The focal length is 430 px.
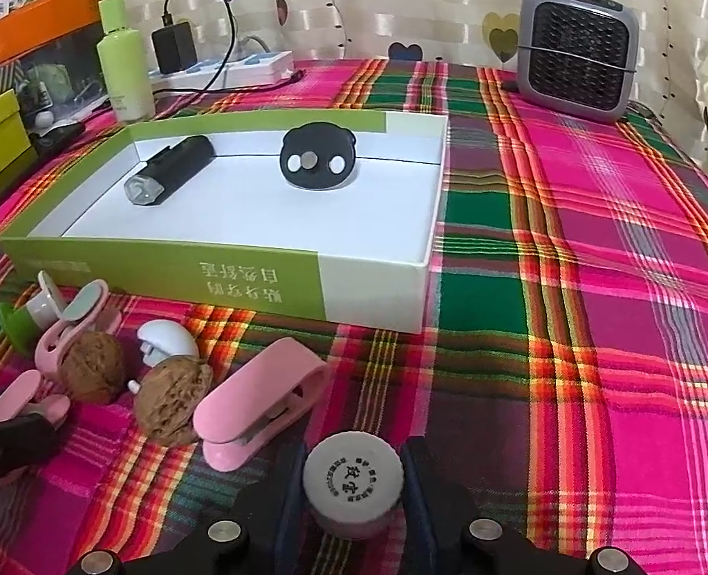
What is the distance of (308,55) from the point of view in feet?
1.795

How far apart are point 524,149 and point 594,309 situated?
0.544ft

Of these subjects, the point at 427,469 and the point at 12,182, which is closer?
the point at 427,469

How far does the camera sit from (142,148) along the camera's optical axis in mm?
298

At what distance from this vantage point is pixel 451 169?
0.261m

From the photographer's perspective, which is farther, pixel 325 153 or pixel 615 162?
pixel 615 162

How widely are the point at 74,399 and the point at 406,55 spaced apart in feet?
1.781

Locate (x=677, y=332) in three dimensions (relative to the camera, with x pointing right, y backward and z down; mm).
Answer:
(151, -156, 15)

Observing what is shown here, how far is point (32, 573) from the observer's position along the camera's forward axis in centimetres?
9.1

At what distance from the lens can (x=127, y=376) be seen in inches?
6.08

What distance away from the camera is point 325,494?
0.324ft

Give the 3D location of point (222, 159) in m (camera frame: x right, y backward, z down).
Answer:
(-0.094, -0.288, -0.094)

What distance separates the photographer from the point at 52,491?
115 millimetres

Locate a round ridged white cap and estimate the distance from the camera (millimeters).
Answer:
(352, 481), 101 millimeters

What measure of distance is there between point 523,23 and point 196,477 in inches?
17.35

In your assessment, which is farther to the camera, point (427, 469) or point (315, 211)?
point (315, 211)

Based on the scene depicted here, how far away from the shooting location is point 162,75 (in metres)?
0.470

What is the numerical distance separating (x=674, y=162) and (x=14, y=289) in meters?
0.531
